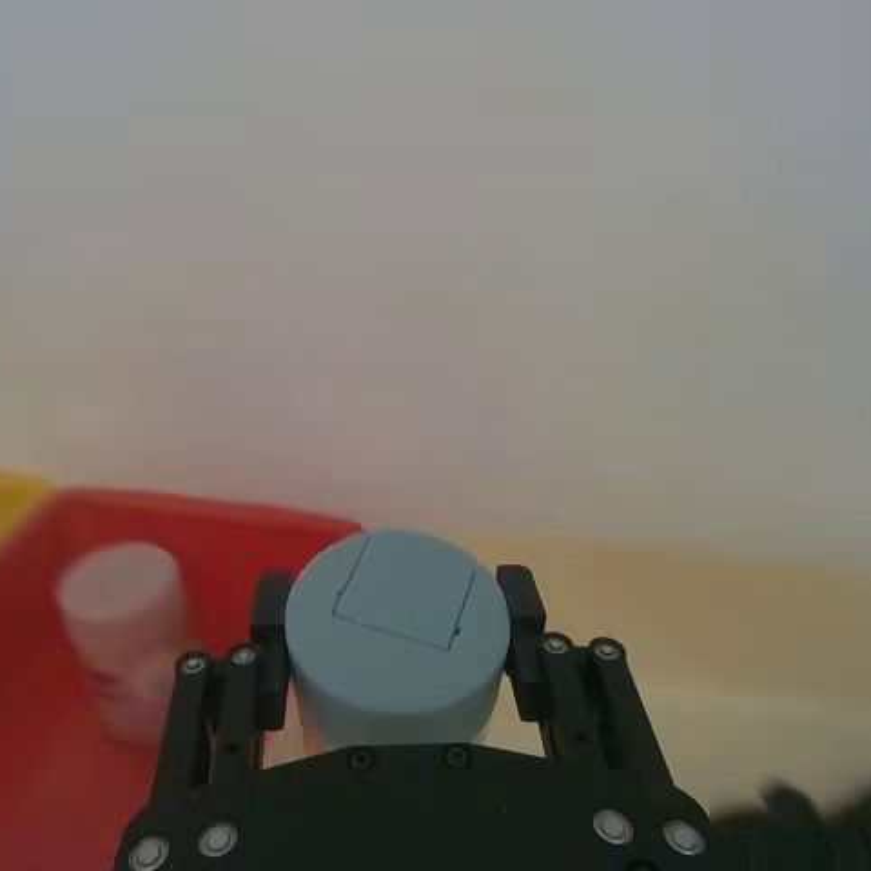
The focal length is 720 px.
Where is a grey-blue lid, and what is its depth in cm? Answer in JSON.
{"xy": [394, 617], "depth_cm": 14.9}
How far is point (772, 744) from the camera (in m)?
0.331
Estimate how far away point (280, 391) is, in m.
0.447
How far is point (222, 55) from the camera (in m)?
0.365
